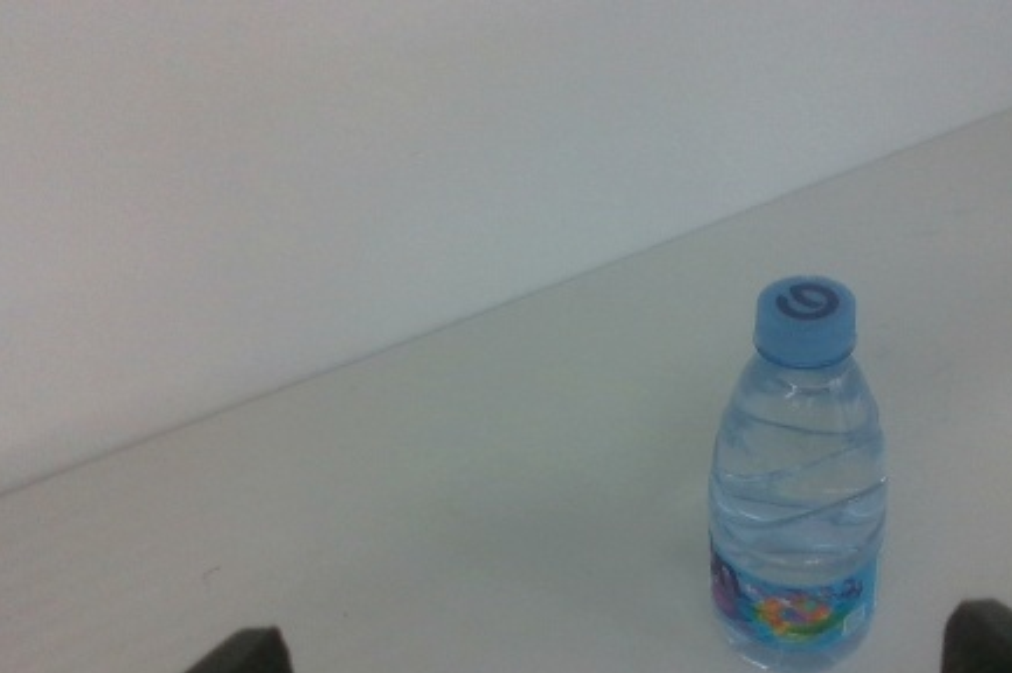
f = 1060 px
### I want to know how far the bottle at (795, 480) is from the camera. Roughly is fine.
34 centimeters.

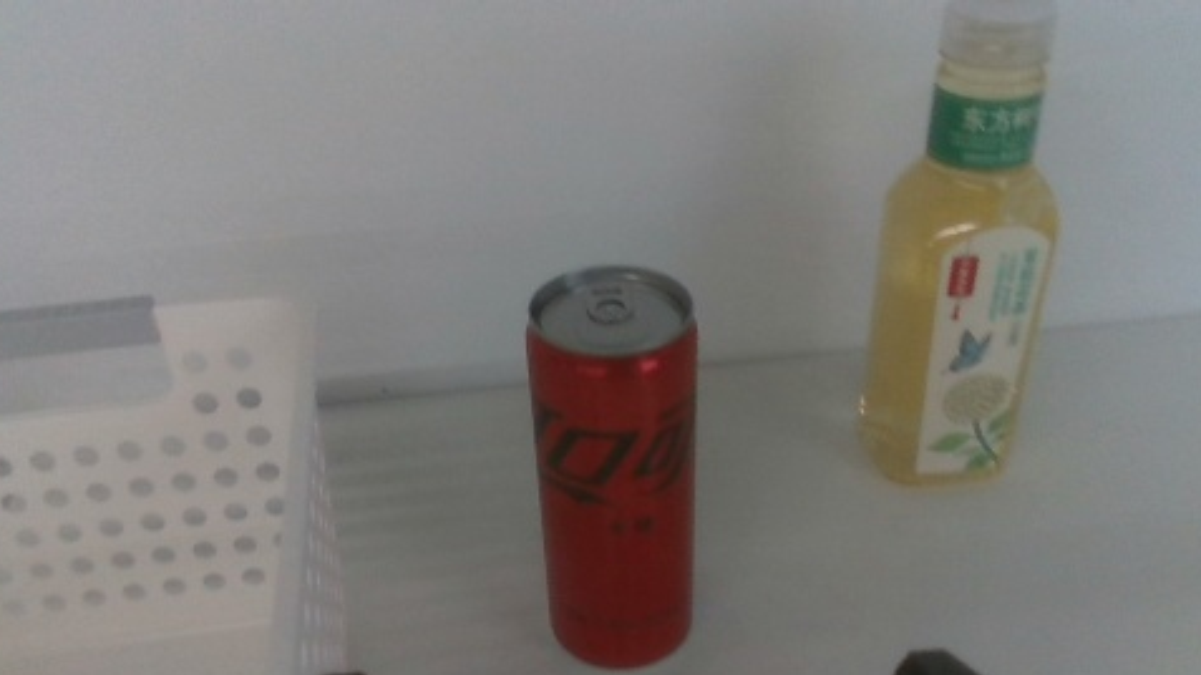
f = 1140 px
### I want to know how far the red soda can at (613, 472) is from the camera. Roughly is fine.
36 centimeters.

